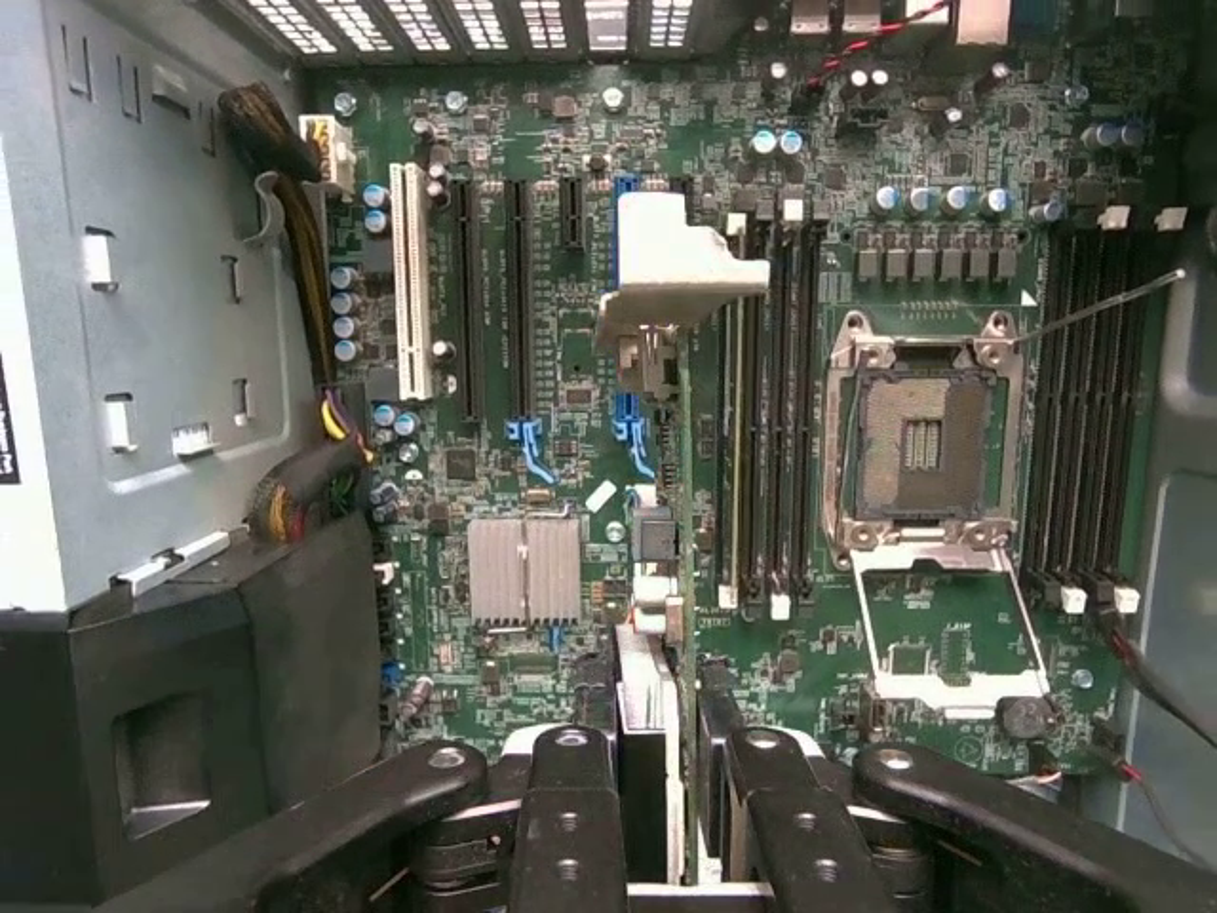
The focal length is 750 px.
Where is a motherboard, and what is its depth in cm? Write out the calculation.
Pixel: (805, 457)
Edge pixels: (362, 389), (1153, 389)
Size in pixels = 1153 − 362 = 791 px
Actual size ≈ 31.0 cm
Depth = focal length × actual size / size in pixels = 750 × 31.0 / 791 = 29.4 cm
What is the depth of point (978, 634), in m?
0.309
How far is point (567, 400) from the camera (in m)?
0.294
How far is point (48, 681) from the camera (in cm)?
15.8
